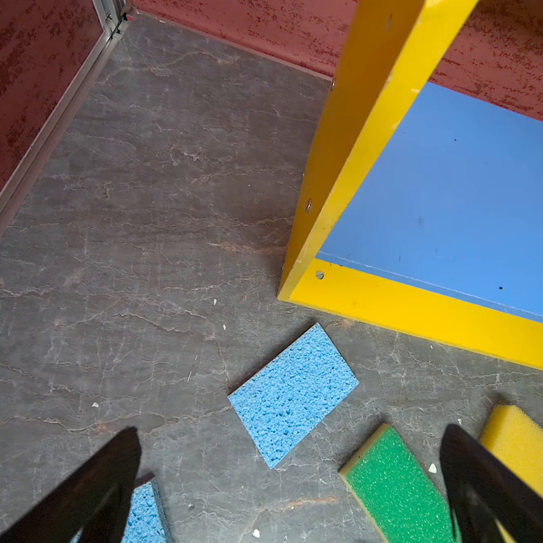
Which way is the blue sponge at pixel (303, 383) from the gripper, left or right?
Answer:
right
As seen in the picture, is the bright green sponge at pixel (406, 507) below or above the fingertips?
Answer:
below
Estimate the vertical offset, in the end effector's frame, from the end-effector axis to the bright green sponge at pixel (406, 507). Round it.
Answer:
24 centimetres down
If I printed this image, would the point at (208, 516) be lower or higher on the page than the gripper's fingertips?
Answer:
lower
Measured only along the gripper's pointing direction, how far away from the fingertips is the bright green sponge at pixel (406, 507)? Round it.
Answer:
10 centimetres
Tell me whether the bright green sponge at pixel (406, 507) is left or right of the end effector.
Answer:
right
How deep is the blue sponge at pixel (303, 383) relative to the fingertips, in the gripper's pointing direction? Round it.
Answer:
17 centimetres
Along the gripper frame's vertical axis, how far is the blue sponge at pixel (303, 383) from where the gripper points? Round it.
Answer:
16 centimetres down
